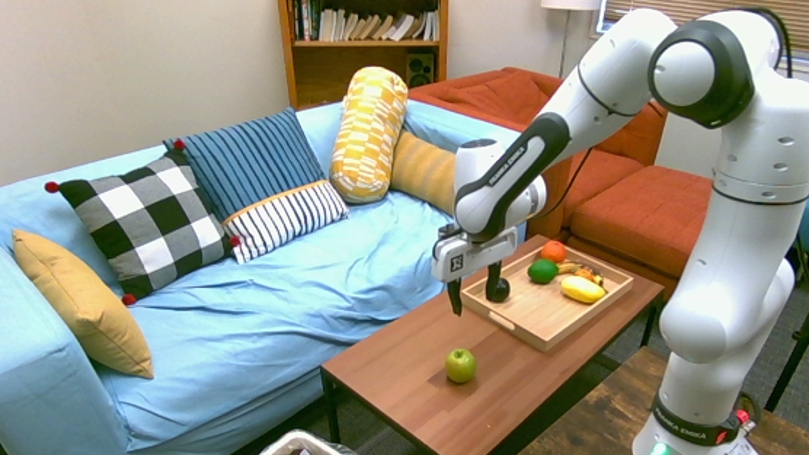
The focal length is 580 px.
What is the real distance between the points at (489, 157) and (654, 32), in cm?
34.8
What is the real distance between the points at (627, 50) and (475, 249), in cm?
48.0
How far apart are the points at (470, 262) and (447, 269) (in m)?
0.059
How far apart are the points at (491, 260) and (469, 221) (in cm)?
23.4
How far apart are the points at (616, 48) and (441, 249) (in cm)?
46.7
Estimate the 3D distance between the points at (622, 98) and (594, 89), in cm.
3.9
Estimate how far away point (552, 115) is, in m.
0.825
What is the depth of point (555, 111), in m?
0.826
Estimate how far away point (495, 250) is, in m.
1.166
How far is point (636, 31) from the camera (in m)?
0.729
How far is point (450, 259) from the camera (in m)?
1.095
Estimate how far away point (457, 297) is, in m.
1.163
